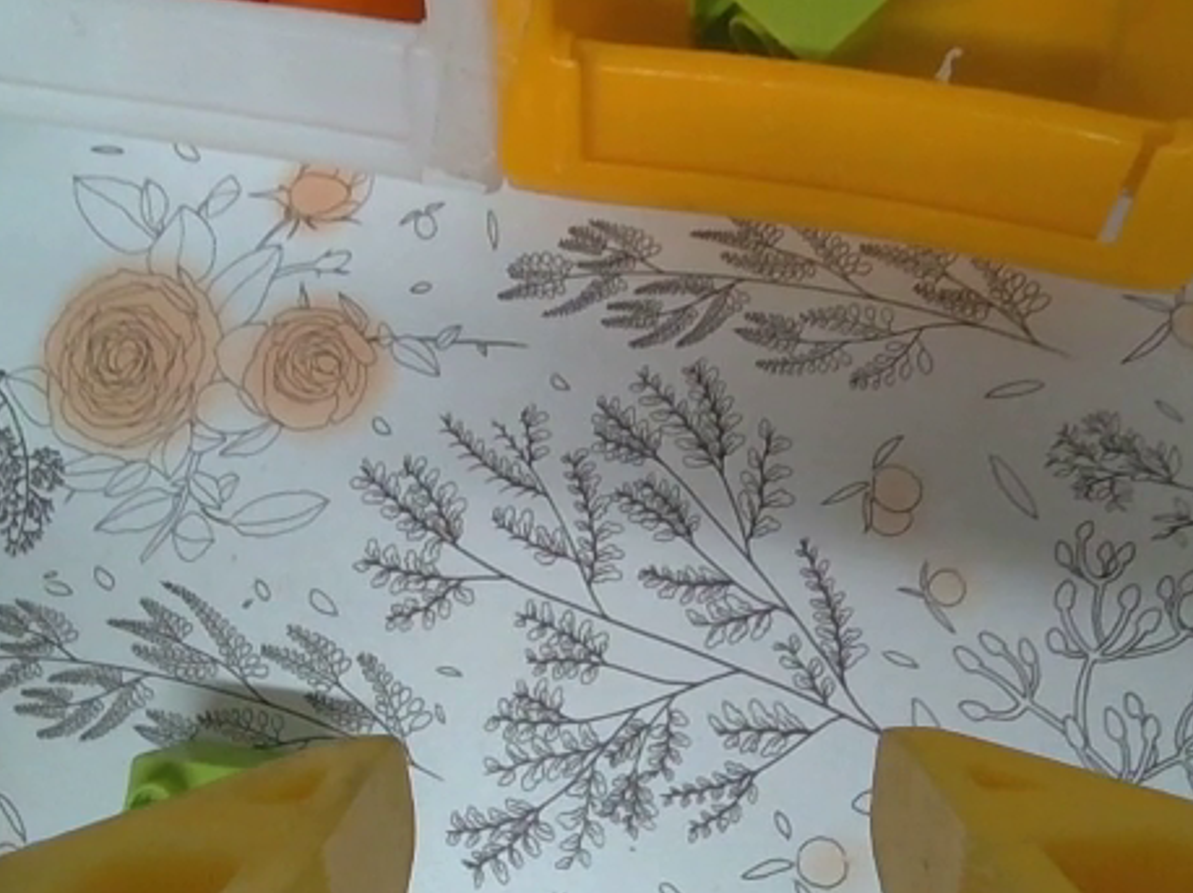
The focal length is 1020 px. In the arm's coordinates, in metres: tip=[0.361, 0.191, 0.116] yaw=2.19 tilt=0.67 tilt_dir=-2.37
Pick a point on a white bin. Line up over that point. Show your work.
White bin: pixel (181, 42)
Spot straight below the gripper: (704, 699)
Offset right in the image: about -0.087 m
Offset up in the image: about 0.119 m
Image right, in the arm's axes = (cos(yaw), sin(yaw)) = (cos(2.19), sin(2.19)) = (-0.580, 0.814)
Image up, in the arm's axes = (-sin(yaw), cos(yaw)) = (-0.814, -0.580)
Move = offset right * image right + offset up * image up = -0.087 * (-0.580, 0.814) + 0.119 * (-0.814, -0.580) = (-0.046, -0.140) m
New position = tip + move = (0.361, 0.191) + (-0.046, -0.140) = (0.315, 0.051) m
Length of the move = sqrt((-0.046)^2 + (-0.140)^2) = 0.147 m
Lined up before moving (within 0.02 m)? 0.147 >= 0.02, so no
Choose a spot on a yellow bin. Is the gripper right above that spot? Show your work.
Yellow bin: pixel (832, 121)
Spot straight below the gripper: (704, 699)
Offset right in the image: about 0.027 m
Offset up in the image: about 0.093 m
Image right, in the arm's axes = (cos(yaw), sin(yaw)) = (cos(2.19), sin(2.19)) = (-0.580, 0.814)
Image up, in the arm's axes = (-sin(yaw), cos(yaw)) = (-0.814, -0.580)
Move = offset right * image right + offset up * image up = 0.027 * (-0.580, 0.814) + 0.093 * (-0.814, -0.580) = (-0.091, -0.032) m
New position = tip + move = (0.361, 0.191) + (-0.091, -0.032) = (0.270, 0.159) m
Length of the move = sqrt((-0.091)^2 + (-0.032)^2) = 0.096 m
Lined up (within 0.02 m)? 0.096 >= 0.02, so no
